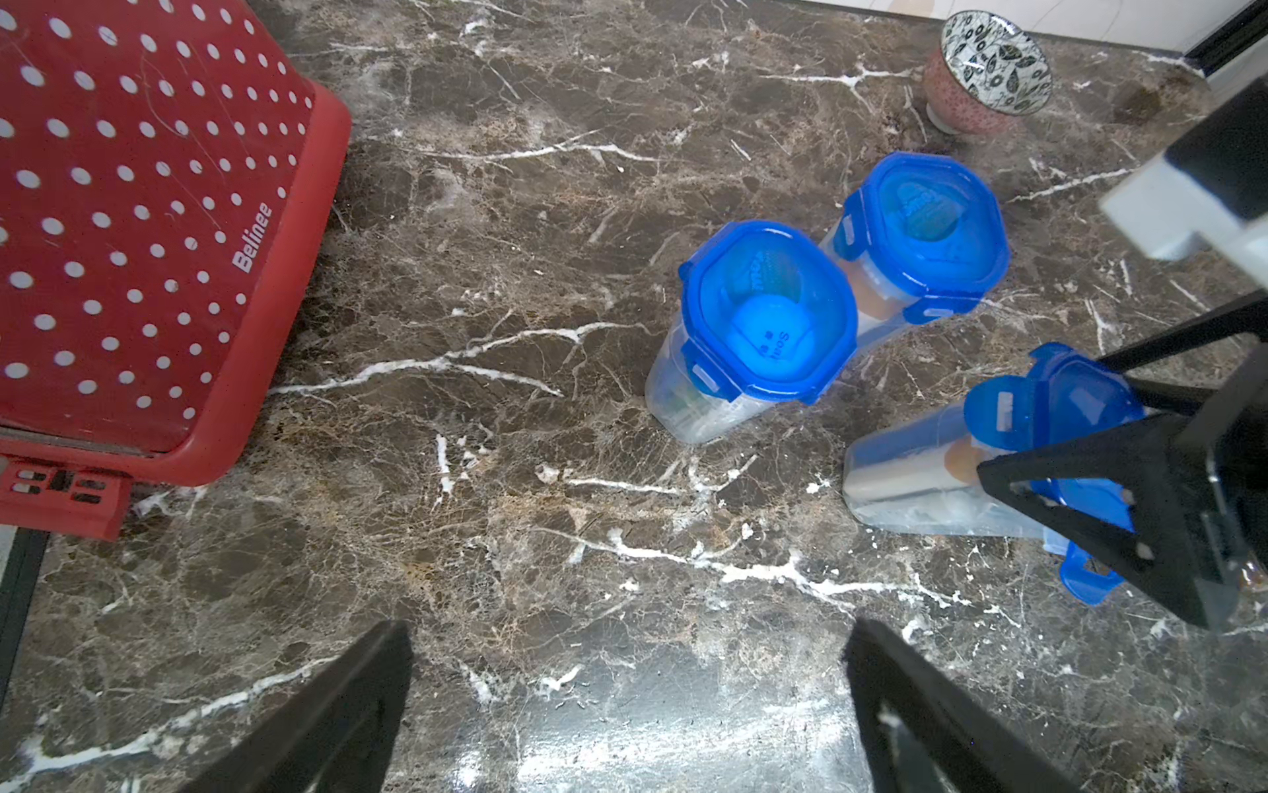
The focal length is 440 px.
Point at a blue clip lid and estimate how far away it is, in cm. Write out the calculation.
Location: (768, 299)
Opposite edges: (768, 221), (768, 400)
Span in the image = 400 - 221 = 179 px
Actual span ≈ 8.5 cm
Depth = focal length × actual span / span in the image = 440 × 8.5 / 179 = 20.9 cm
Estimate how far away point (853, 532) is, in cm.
33.7
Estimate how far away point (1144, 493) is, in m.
0.144
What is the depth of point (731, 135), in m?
0.422
